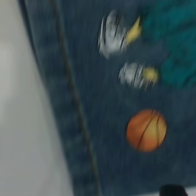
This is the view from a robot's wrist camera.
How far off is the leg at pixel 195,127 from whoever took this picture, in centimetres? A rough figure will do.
Approx. 26 centimetres.
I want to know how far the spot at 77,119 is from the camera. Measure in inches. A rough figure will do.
Approx. 10 inches.
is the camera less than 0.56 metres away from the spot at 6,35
Yep.
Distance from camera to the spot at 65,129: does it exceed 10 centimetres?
Yep.
